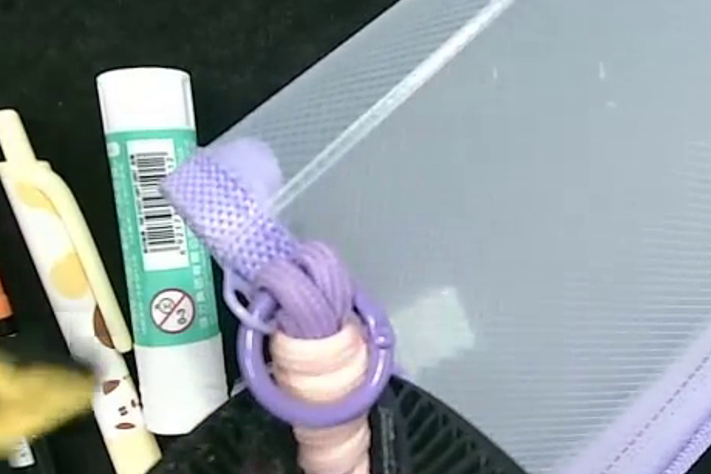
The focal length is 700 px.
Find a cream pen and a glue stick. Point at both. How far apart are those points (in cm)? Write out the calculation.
Cream pen: pixel (45, 210), depth ≈ 16.1 cm
Glue stick: pixel (146, 102), depth ≈ 15.6 cm
Difference in the image plane ≈ 3.4 cm
Depth difference = 16.1 - 15.6 = 0.5 cm
Straight-line distance = √(difference in the image plane² + depth difference²) = √(3.4² + 0.5²) = 3.4 cm
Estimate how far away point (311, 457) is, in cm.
9.9
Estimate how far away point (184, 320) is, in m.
0.160
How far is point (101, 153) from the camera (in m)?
0.169
